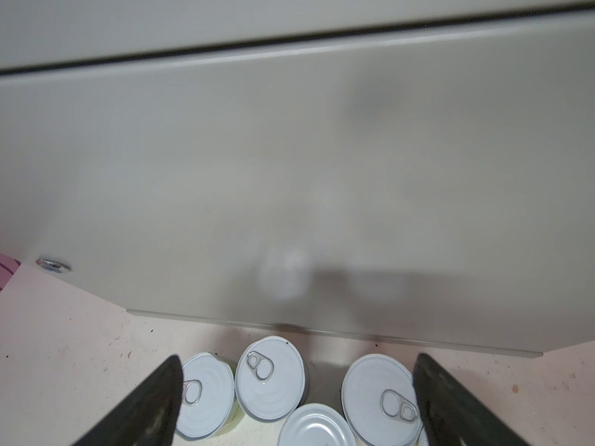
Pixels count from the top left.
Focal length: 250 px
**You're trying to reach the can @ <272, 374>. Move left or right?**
left

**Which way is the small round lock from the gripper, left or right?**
left

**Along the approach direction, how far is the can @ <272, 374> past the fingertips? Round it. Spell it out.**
eleven centimetres

